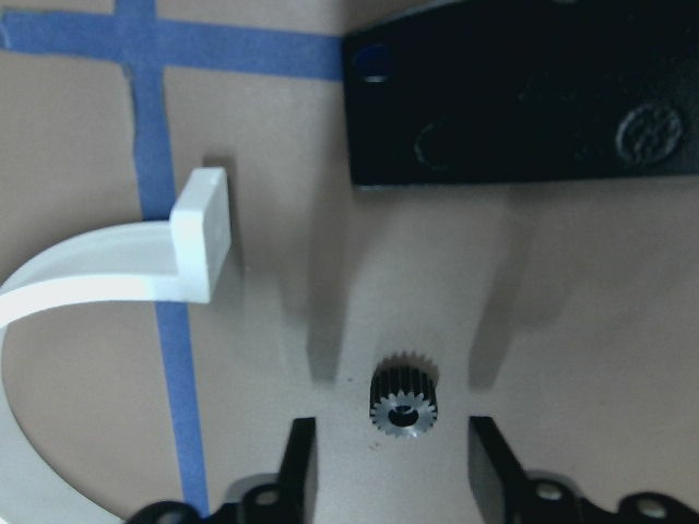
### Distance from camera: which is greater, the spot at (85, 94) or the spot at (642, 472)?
The spot at (642, 472)

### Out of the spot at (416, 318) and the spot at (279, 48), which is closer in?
The spot at (279, 48)

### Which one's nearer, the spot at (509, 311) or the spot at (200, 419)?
The spot at (509, 311)

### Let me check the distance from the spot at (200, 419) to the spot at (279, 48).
5.0 inches

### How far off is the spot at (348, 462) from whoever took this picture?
7.4 inches

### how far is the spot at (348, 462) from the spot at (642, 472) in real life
4.2 inches

